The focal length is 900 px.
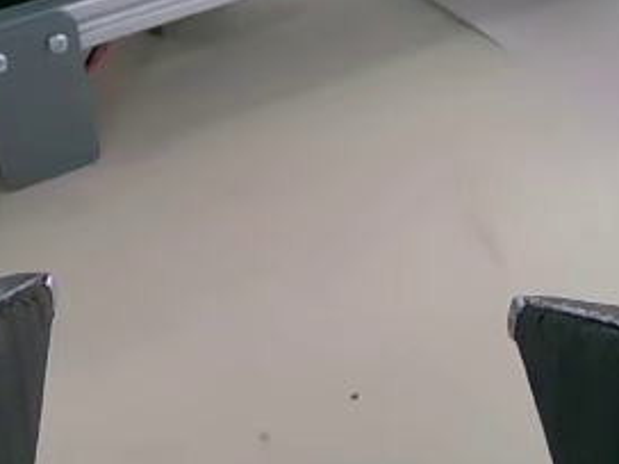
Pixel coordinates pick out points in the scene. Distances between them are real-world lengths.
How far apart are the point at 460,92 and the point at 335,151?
0.070 m

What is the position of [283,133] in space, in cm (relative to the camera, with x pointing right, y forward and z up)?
(-1.1, 38.1, 4.1)

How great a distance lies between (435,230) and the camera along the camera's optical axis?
1.100 feet

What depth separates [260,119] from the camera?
1.271 feet

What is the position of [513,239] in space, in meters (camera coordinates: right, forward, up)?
(0.072, 0.331, -0.003)

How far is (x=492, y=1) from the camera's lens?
1.519 ft

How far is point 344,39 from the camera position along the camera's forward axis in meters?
0.435

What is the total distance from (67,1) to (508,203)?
0.584ft

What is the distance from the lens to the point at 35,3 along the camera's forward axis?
31.3 cm

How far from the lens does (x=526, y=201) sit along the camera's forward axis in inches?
13.71

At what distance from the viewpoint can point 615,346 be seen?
83 mm

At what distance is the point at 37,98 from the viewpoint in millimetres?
320

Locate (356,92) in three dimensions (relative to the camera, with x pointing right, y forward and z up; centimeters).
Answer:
(2.0, 40.3, 6.1)

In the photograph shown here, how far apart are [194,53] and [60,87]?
0.357ft

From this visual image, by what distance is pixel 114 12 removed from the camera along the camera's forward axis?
32.7cm
